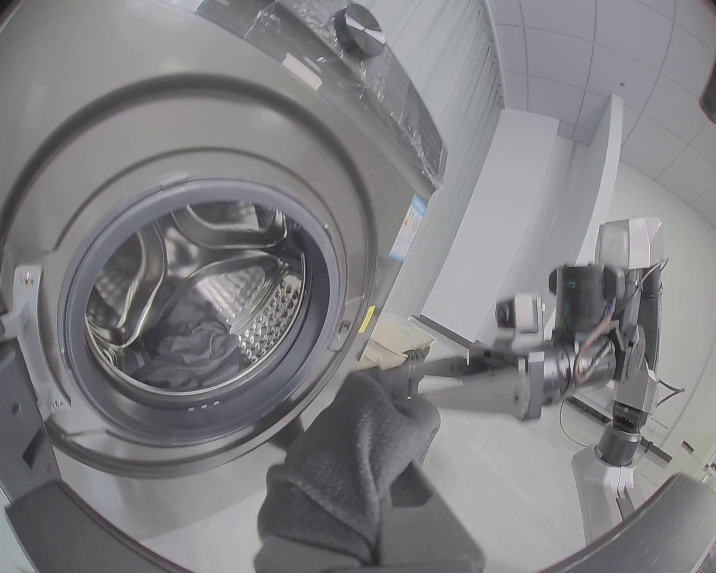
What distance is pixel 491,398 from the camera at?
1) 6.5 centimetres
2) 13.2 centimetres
2) 13.2 centimetres
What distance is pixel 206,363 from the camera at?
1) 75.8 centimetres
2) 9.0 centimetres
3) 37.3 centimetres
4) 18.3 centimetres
3) 37.3 centimetres
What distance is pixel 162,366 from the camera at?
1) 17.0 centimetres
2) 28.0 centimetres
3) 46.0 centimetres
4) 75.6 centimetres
2) 28.0 centimetres
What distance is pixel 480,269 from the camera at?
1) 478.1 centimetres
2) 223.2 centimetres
2) 223.2 centimetres
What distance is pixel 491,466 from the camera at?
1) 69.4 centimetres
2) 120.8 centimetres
1) 69.4 centimetres
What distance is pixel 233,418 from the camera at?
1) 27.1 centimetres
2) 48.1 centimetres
1) 27.1 centimetres
